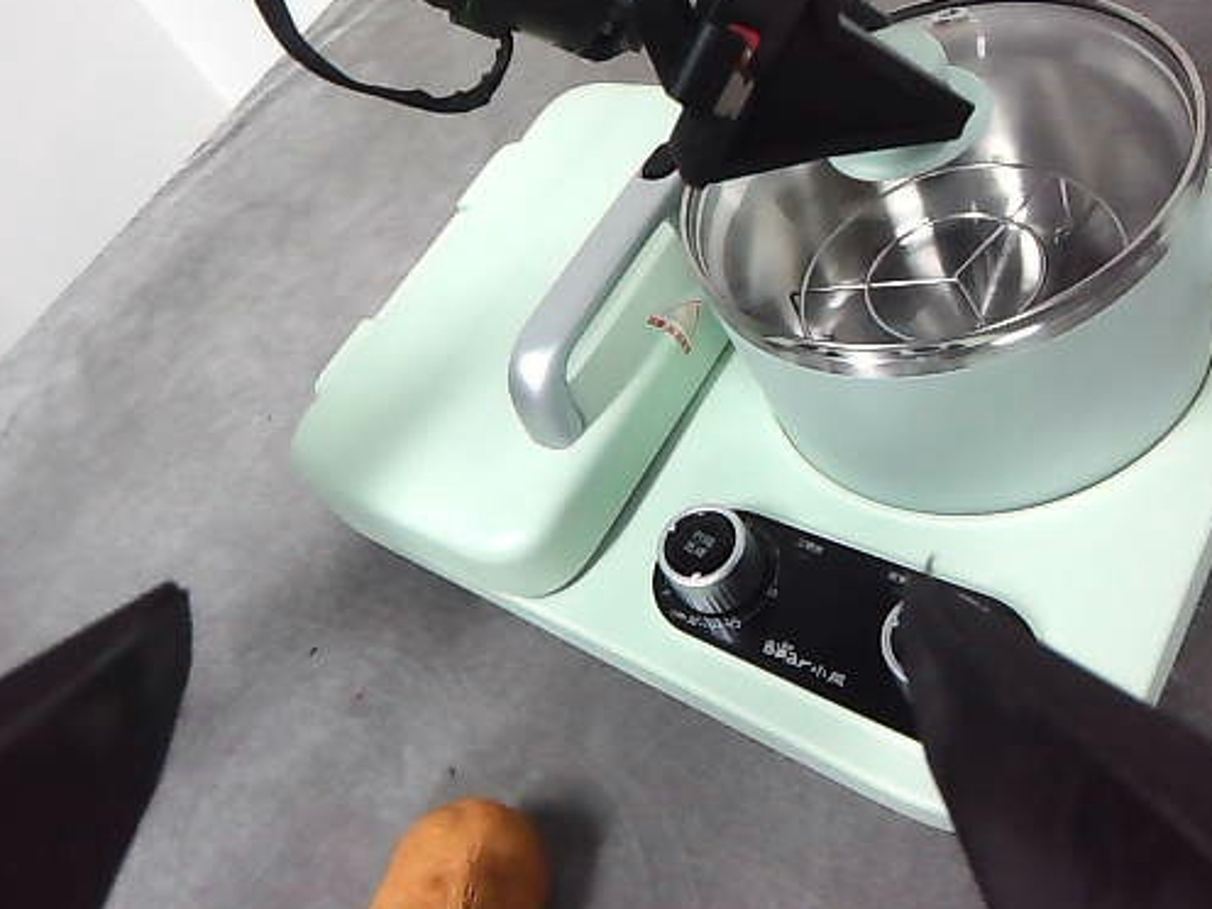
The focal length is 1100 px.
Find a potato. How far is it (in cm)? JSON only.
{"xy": [467, 878], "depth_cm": 37.6}
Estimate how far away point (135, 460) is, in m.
0.703
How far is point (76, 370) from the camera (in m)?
0.810
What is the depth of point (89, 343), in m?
0.826
